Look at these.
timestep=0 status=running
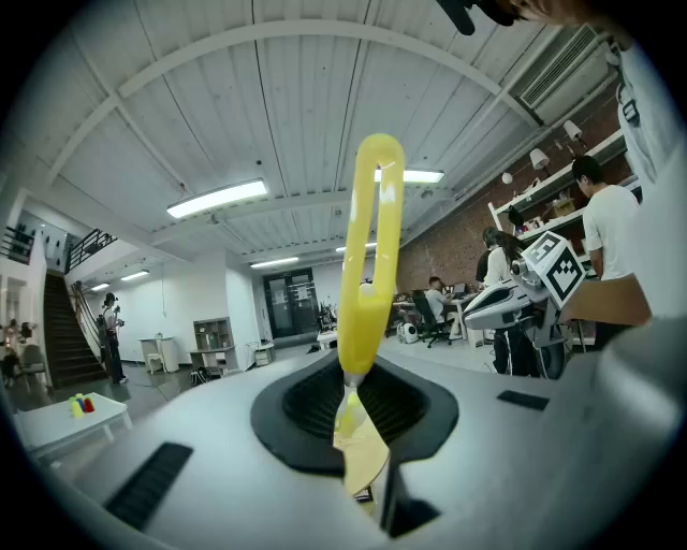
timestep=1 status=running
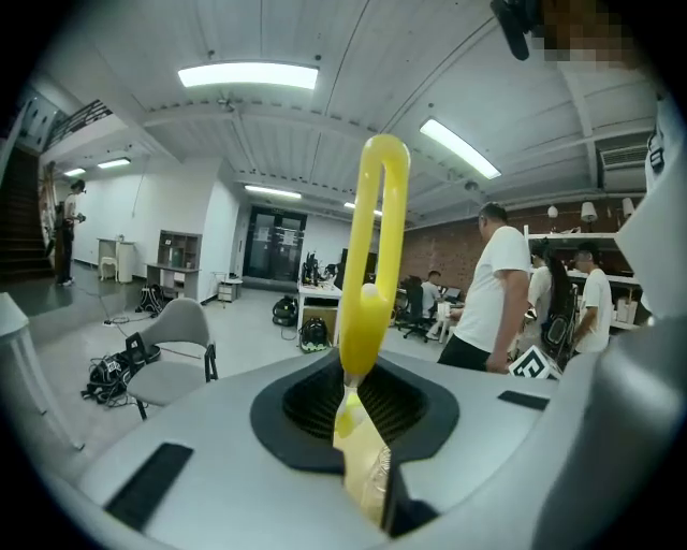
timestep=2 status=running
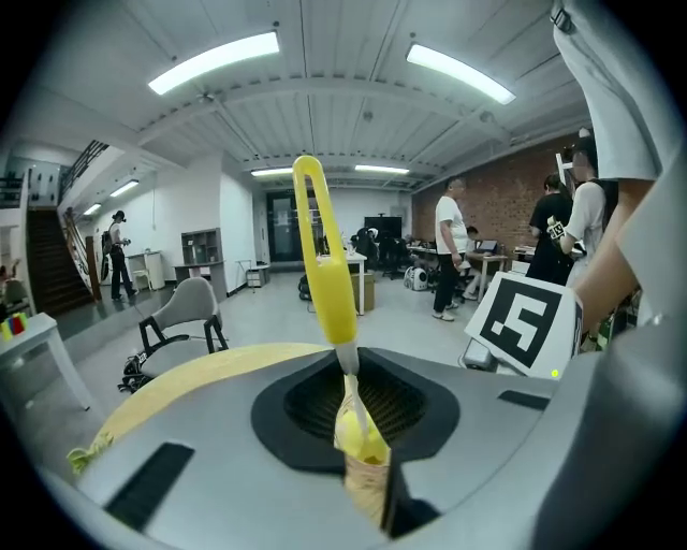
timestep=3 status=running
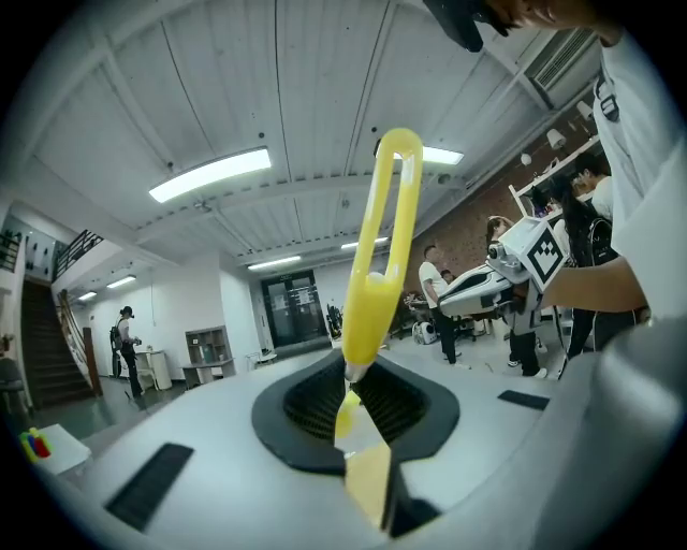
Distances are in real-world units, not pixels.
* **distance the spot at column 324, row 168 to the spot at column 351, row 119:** 0.7 meters.
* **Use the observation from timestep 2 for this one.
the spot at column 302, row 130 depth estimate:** 2.2 meters.
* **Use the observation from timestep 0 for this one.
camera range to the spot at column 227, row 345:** 2.7 meters.
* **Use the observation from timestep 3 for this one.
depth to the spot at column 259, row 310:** 4.3 meters.
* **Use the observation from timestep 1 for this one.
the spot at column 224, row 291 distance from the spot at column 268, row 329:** 1.6 meters.
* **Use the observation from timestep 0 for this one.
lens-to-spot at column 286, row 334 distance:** 4.7 meters.
